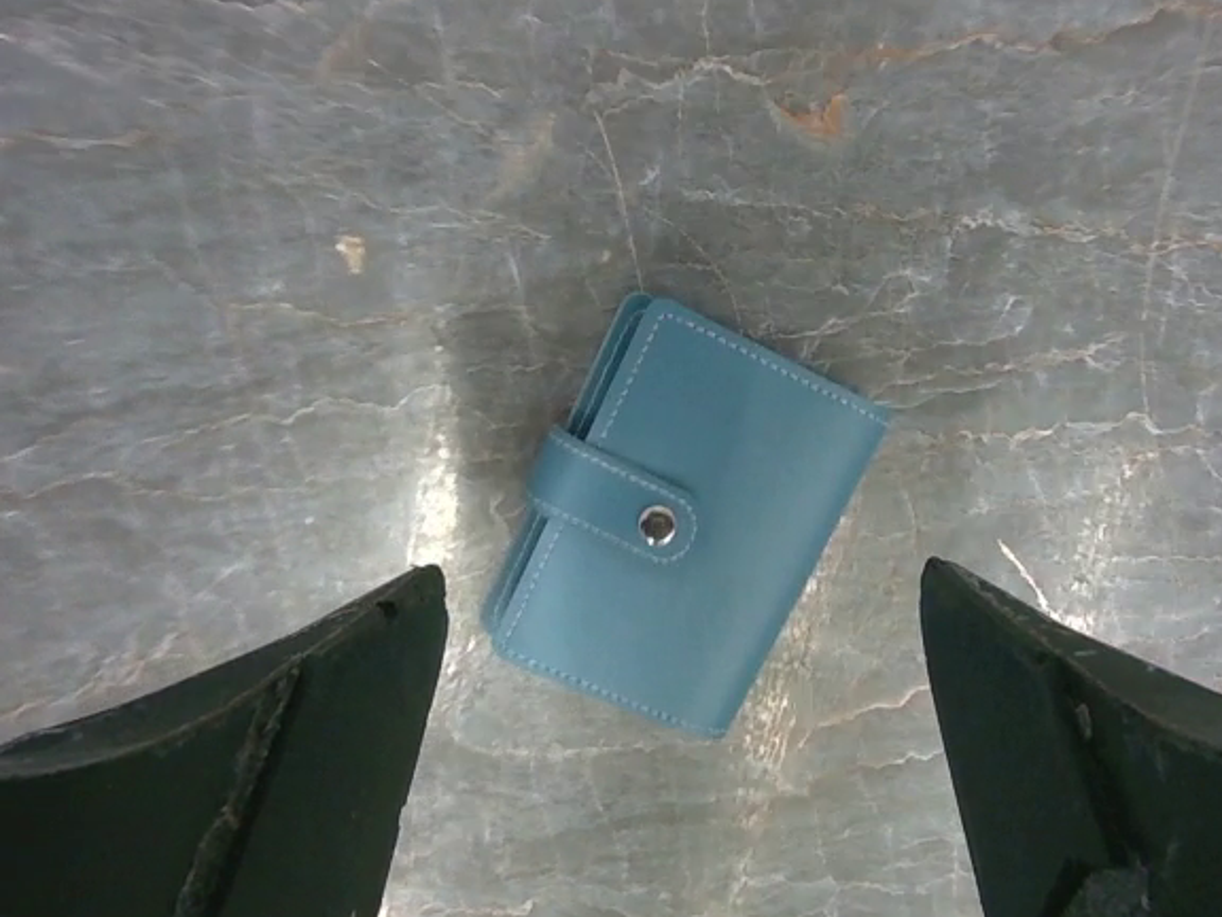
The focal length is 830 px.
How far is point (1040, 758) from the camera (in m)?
0.098
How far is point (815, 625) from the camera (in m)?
0.251
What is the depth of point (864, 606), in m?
0.252
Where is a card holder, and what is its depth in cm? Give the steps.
Pixel: (694, 482)
Opposite edges: (582, 690), (762, 346)
Size in the image = sqrt((762 - 582)^2 + (690 - 346)^2) = 388 px
Physical size ≈ 10.3 cm
Distance from the camera = focal length * physical size / size in the image = 830 * 10.3 / 388 = 22.0 cm
